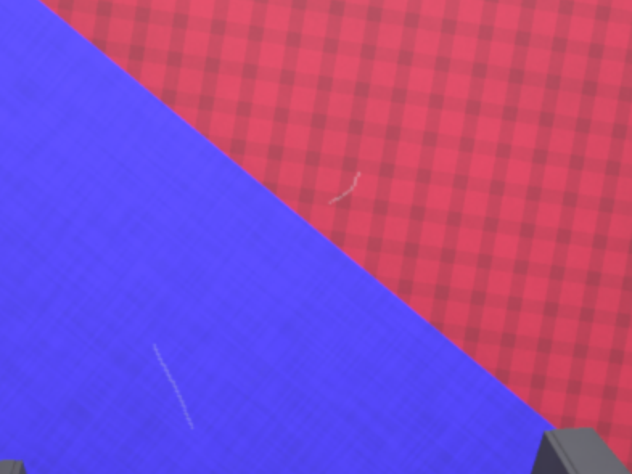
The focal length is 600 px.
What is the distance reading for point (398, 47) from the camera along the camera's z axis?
0.15 meters

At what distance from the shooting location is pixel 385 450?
158 mm

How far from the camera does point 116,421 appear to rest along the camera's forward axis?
147 millimetres

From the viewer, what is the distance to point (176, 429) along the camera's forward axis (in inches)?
5.87

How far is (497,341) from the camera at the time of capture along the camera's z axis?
6.32 inches

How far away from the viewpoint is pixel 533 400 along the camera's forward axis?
0.16 metres

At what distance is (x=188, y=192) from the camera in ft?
0.47

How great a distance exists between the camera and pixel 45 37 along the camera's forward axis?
0.440ft
